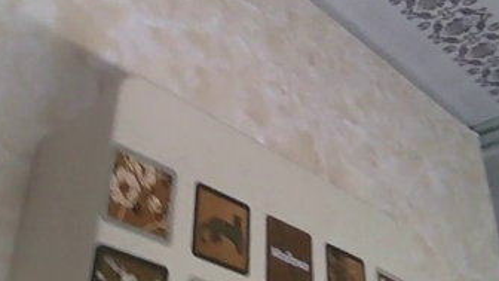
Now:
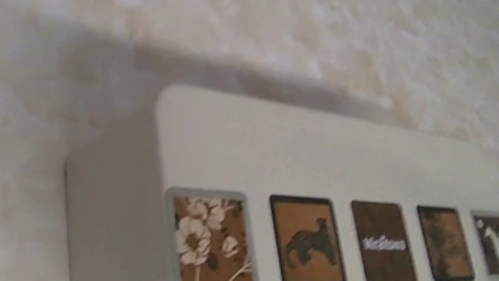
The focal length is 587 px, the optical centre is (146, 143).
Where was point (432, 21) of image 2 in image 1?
[372, 114]
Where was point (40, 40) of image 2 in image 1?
[22, 89]
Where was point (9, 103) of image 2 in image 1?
out of view
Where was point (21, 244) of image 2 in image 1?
out of view
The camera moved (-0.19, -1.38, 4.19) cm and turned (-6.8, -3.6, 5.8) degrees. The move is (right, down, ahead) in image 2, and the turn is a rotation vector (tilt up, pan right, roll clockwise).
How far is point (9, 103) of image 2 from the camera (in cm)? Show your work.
In image 1: out of view, so can't triangulate
Depth by eye ≈ 28.5 cm
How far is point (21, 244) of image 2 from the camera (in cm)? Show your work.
In image 1: out of view, so can't triangulate
Depth by eye ≈ 26.5 cm
